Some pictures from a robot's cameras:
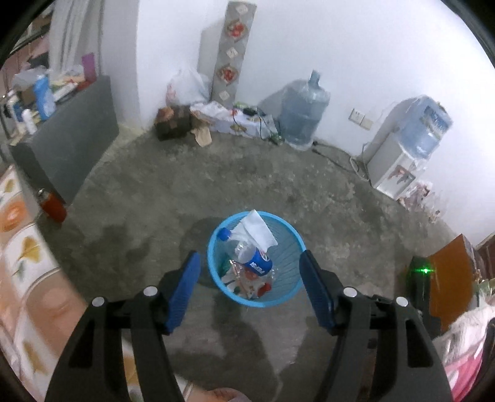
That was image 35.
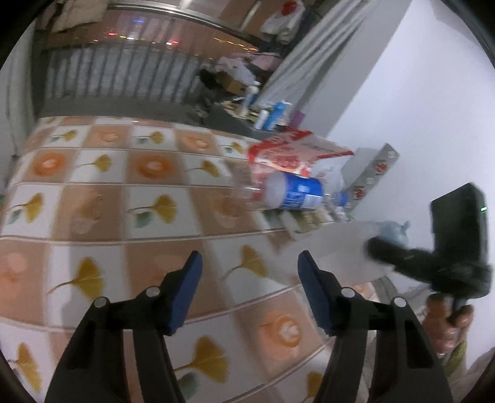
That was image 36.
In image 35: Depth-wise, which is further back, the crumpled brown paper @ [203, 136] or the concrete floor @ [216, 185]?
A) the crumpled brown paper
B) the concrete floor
A) the crumpled brown paper
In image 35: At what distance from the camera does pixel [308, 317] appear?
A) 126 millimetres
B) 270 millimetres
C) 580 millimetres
C) 580 millimetres
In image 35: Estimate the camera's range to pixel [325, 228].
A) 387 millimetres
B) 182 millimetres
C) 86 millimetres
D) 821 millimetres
D) 821 millimetres
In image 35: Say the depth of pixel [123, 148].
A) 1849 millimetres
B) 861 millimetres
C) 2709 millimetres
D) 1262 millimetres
B) 861 millimetres
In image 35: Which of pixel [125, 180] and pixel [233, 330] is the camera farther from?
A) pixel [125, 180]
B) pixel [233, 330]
A) pixel [125, 180]
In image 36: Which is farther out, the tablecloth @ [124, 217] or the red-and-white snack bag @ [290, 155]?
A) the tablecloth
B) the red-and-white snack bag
B) the red-and-white snack bag
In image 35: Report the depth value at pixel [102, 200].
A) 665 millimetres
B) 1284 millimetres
A) 665 millimetres
